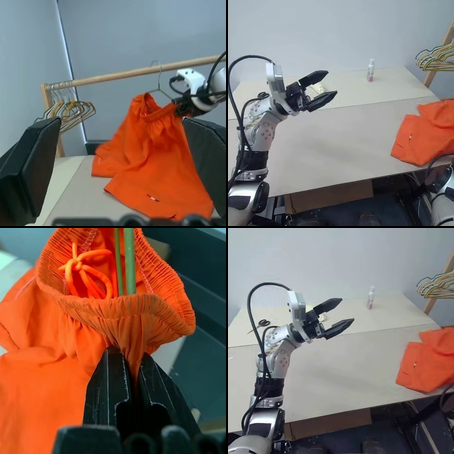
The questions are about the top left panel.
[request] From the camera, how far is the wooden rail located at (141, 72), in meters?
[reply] 0.580 m
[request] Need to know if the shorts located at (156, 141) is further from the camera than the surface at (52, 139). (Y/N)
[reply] Y
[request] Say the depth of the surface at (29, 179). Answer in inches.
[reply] 2.6 in
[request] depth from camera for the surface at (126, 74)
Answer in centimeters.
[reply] 63.3 cm
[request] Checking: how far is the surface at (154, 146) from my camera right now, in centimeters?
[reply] 56.1 cm
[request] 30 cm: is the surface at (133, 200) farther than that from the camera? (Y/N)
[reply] Y
